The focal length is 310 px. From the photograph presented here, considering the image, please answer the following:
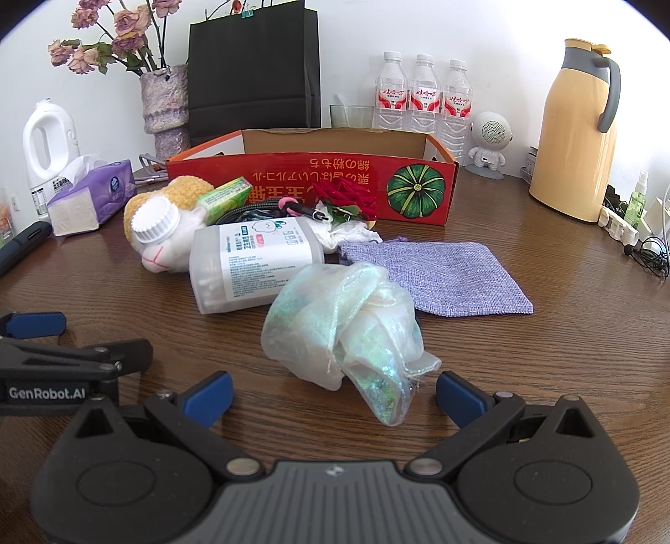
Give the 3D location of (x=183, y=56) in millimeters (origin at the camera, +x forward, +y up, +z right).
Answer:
(489, 571, -355)

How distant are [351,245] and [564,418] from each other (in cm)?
19.9

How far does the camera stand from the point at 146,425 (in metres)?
0.072

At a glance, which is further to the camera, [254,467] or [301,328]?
[301,328]

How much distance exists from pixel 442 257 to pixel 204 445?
228mm

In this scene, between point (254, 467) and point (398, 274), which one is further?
point (398, 274)

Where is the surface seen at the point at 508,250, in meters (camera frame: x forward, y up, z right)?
(0.274, 0.050, 0.172)

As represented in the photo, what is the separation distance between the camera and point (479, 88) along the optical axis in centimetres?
46.3

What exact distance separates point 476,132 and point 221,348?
0.567 metres

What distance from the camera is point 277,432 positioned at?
0.442ft

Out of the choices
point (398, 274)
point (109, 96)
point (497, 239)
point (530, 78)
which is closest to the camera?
point (398, 274)

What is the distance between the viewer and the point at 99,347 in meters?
0.116

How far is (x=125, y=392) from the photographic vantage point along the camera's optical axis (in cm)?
14.5

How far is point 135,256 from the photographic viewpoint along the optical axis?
26.5 centimetres

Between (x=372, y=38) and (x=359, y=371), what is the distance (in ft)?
2.091

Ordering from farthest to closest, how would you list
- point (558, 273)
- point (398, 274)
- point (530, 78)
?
point (530, 78) → point (558, 273) → point (398, 274)

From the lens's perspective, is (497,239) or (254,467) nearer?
(254,467)

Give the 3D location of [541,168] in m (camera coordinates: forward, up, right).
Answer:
(0.397, 0.219, 0.338)

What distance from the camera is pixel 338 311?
11.1 cm

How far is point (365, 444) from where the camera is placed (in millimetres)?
130

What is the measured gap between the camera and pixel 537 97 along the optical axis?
1.434 ft

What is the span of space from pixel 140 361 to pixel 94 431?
0.312 ft

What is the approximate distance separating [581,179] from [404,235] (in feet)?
1.112
